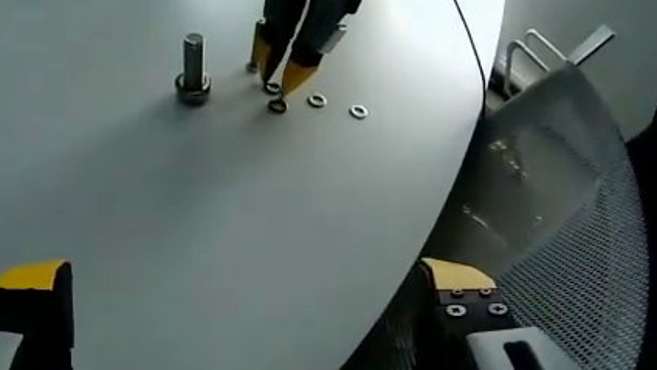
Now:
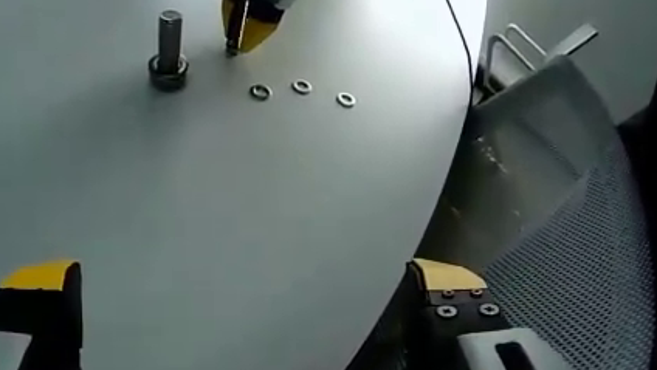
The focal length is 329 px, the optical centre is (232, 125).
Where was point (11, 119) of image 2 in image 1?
[49, 133]
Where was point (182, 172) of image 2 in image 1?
[205, 180]
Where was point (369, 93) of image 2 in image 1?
[381, 104]
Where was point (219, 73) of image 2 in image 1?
[240, 89]
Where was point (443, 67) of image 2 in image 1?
[456, 77]
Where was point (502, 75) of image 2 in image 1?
[521, 80]
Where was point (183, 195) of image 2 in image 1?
[206, 200]
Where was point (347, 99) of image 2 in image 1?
[360, 111]
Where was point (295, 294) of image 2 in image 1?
[305, 288]
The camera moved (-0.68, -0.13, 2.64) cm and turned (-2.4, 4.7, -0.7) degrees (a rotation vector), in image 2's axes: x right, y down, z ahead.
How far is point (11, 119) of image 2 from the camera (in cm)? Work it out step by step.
Same point in image 1: (49, 133)
Lens distortion: too large to triangulate
Depth by eye ~ 23.2 cm
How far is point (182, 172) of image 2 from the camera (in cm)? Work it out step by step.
Same point in image 1: (205, 180)
Lens distortion: small
With the camera's turn undone = (205, 180) rotated by (2.4, -4.7, 0.7) degrees = (177, 166)
Shift in y = 166 - 172 = -6 px, too small to triangulate
Depth by eye ~ 22.6 cm
